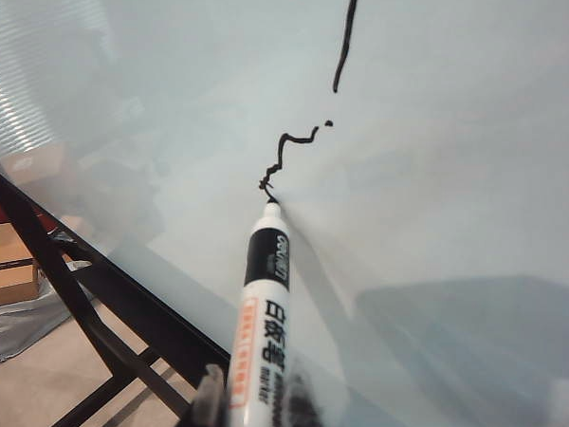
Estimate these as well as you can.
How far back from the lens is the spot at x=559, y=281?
4.5 inches
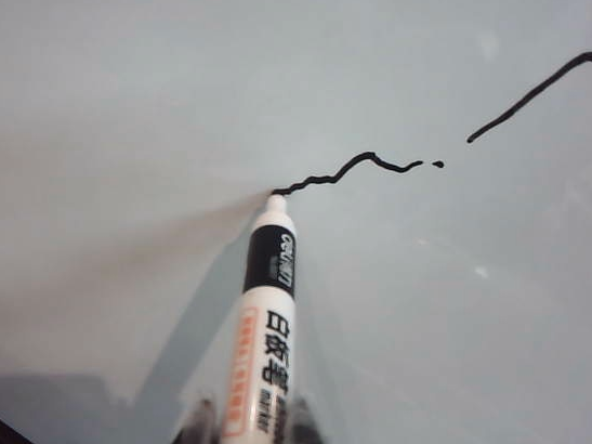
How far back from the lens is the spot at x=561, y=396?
7.2 inches
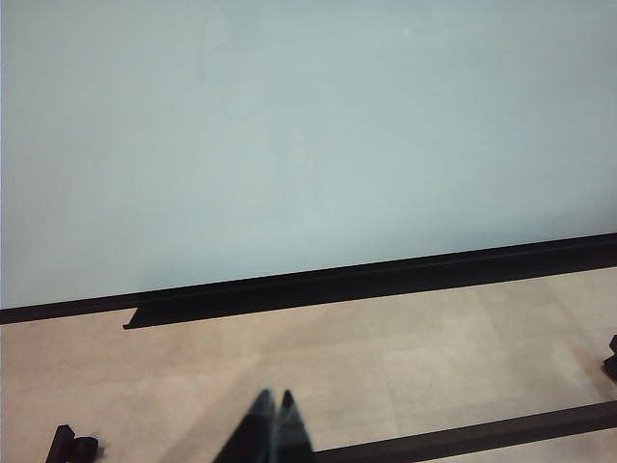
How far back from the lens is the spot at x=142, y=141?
13.9 inches
